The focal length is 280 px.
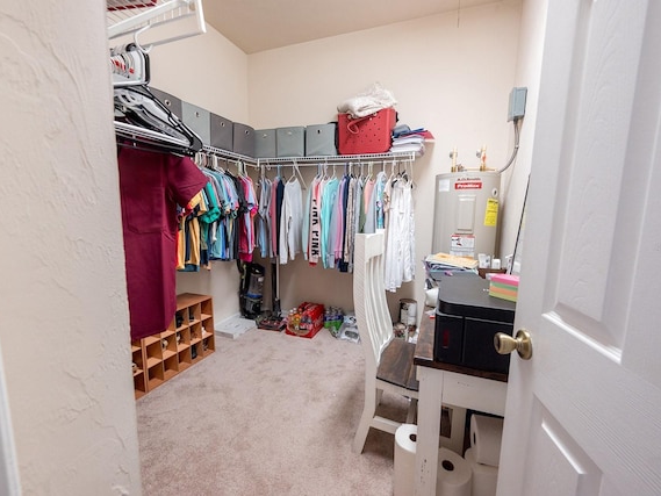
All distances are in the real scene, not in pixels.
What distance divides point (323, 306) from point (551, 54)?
2703 millimetres

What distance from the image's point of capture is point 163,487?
121 cm

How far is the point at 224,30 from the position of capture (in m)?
2.63

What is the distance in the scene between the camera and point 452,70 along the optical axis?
243 cm

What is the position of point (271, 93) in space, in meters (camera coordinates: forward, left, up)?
(3.02, 0.65, 1.69)

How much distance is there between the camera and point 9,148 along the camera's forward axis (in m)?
0.31

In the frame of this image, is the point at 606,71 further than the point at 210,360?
No

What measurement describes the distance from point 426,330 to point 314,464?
878 millimetres

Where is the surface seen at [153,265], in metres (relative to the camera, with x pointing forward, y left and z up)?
(1.17, 0.75, -0.07)

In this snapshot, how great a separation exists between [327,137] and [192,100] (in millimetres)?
1208

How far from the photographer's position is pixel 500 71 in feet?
7.51

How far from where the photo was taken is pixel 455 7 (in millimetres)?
2324

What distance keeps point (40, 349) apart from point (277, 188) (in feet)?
8.04

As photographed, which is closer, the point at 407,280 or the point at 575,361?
the point at 575,361

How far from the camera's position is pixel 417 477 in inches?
36.1

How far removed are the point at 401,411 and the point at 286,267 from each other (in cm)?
194

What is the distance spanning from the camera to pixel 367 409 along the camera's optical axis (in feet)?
4.42

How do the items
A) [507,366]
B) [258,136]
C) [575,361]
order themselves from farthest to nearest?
[258,136] > [507,366] > [575,361]

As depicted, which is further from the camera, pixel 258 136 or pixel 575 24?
pixel 258 136

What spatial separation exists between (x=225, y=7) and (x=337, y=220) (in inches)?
78.6

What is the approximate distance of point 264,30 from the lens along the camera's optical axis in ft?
8.64

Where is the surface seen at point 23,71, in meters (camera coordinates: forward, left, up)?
(0.32, 0.36, 0.21)

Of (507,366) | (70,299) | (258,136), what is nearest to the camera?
(70,299)
